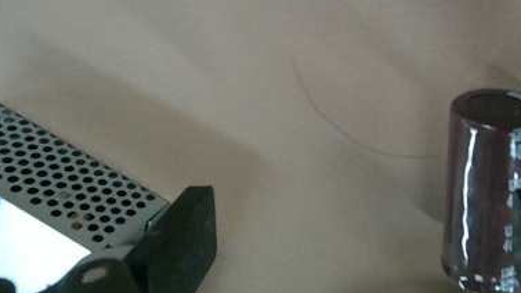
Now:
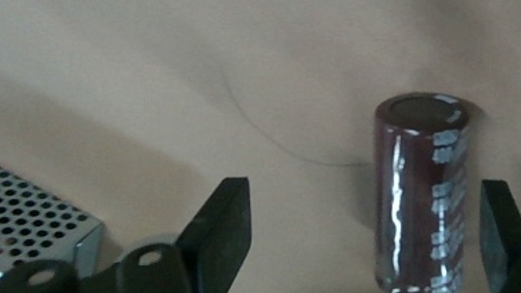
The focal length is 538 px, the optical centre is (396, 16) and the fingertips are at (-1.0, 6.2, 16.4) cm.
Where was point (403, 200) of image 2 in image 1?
[476, 193]
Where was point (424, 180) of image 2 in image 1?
[501, 174]
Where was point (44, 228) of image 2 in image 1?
[117, 206]
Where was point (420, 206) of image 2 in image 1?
[495, 199]
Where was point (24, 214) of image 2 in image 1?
[98, 192]
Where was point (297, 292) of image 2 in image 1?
[359, 277]
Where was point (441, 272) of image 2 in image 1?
[511, 265]
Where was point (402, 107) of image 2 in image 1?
[478, 102]
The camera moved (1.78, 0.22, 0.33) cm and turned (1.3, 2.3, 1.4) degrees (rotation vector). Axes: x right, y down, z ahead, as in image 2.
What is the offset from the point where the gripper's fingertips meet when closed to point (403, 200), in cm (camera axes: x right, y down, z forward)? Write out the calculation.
Same point in image 1: (476, 193)
Lens distortion: small
Without the rotation = (476, 193) rotated by (-1.3, -2.3, -1.4) degrees = (459, 204)
Shift in x = 459 - 403 = 56 px
Pixels from centre = 459 - 396 = 63 px
Depth = (focal length × move right - pixels from centre × move ahead) / shift = (538 × 1.78 - 63 × 0.33) / 56 = (957.64 - 20.79) / 56 = 936.85 / 56 = 16.7 cm
Right of the camera = (x - centre x) × depth / focal length = (403 - 396) × 16.7 / 538 = 0.2 cm
Down from the camera = (y - centre y) × depth / focal length = (200 - 16) × 16.7 / 538 = 5.7 cm
From the fingertips = (right, down, depth) - fingertips = (0.2, 5.7, 16.7) - (-1.0, 6.2, 16.4) = (1.2, -0.5, 0.3) cm
Between the fingers? yes
